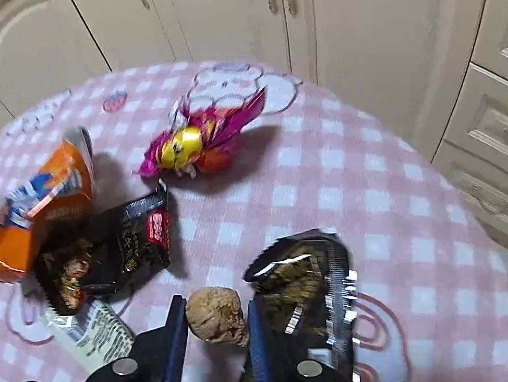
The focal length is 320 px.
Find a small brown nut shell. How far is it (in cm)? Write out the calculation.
Pixel: (214, 309)
Edge pixels: (217, 287), (217, 343)
Size in the image = 343 - 287 = 56 px
Real size ≈ 2.2 cm
Depth = focal length × real size / size in the image = 320 × 2.2 / 56 = 12.6 cm
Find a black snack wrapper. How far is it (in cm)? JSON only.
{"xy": [104, 252], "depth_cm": 16.4}
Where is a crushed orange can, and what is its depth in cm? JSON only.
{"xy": [5, 229], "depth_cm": 14.7}
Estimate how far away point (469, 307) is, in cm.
11.2
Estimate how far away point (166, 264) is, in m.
0.146
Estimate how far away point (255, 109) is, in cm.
15.9
